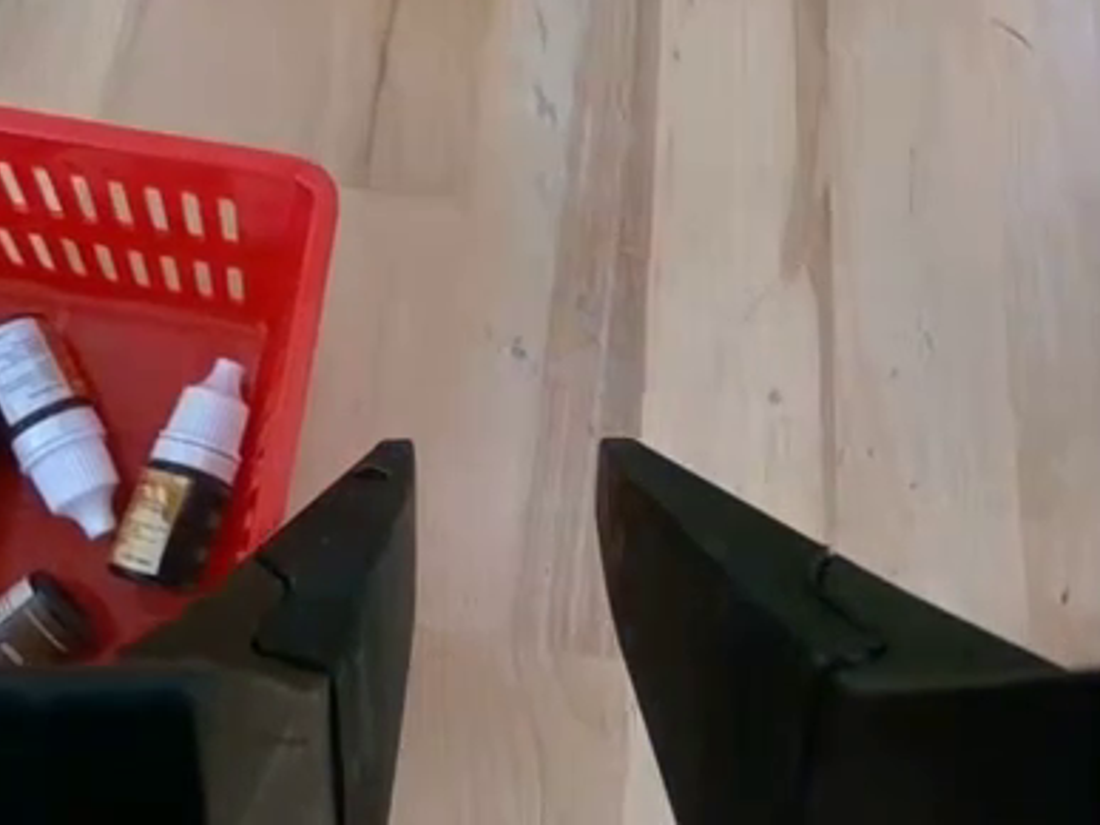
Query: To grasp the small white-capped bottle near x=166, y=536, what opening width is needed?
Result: 17 mm
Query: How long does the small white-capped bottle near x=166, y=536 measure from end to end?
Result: 46 mm
